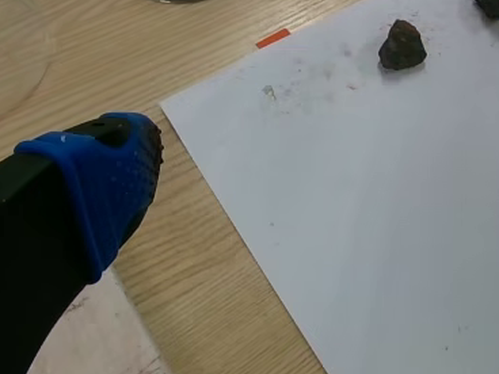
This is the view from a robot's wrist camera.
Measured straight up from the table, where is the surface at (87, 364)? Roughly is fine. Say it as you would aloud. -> sixteen millimetres
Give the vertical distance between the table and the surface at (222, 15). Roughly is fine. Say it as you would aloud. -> zero millimetres
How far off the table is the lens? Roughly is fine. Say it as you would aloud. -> two hundred thirty-eight millimetres
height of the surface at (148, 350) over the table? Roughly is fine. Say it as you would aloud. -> sixteen millimetres
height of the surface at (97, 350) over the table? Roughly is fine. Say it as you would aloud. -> sixteen millimetres
